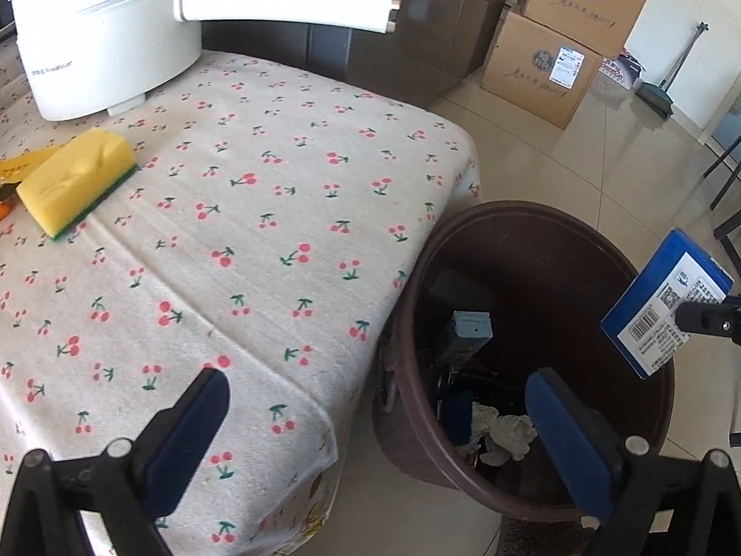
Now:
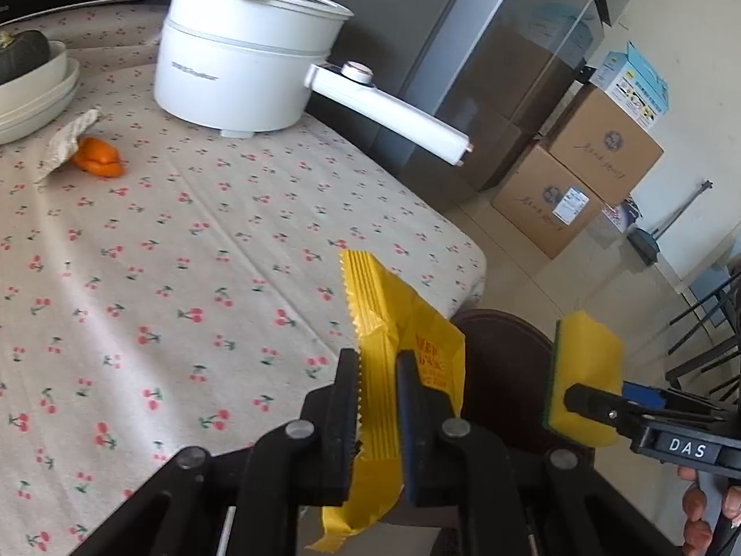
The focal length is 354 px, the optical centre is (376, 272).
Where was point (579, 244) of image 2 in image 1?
[587, 109]
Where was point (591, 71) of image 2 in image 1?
out of view
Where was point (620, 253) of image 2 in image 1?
[633, 112]
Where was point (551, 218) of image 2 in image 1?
[549, 85]
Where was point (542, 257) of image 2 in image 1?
[553, 130]
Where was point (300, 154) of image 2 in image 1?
[200, 95]
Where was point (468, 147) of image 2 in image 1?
[393, 6]
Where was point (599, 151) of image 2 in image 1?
[580, 3]
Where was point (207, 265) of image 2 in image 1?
[83, 276]
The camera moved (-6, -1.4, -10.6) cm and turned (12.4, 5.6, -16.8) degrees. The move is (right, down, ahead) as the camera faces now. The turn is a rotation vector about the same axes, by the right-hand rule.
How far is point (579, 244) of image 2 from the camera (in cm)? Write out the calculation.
Match in image 1: (587, 109)
Lens distortion: too large to triangulate
Depth ≈ 148.1 cm
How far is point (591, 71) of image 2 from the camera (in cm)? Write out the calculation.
Match in image 1: out of view, so can't triangulate
Depth ≈ 93.8 cm
